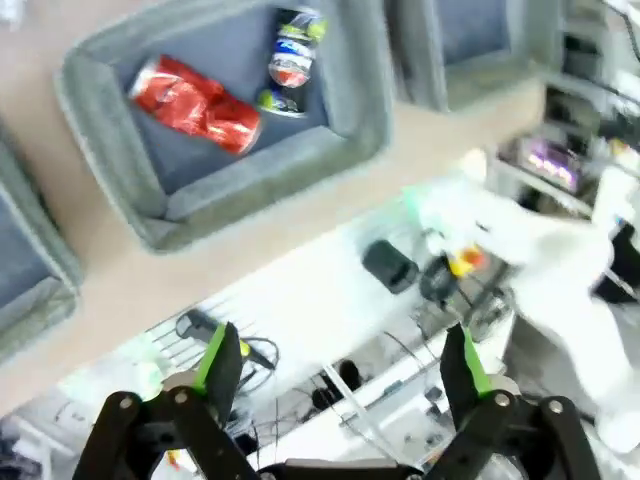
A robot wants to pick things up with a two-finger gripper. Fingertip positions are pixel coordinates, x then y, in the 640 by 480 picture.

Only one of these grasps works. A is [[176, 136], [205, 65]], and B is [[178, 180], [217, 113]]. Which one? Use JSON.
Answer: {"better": "A", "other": "finger_hits_object"}

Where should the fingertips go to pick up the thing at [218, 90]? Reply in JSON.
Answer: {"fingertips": [[175, 138], [215, 68]]}

